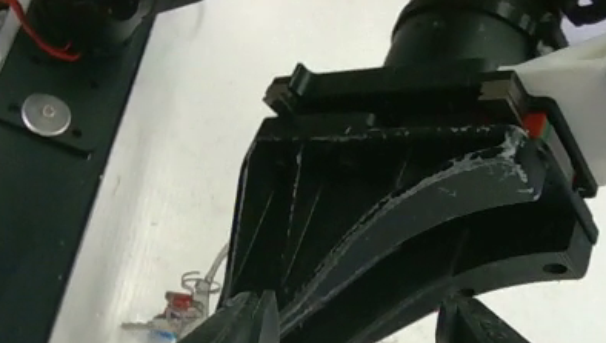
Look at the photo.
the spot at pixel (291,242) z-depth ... 214 mm
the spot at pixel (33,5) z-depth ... 476 mm
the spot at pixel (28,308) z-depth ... 414 mm
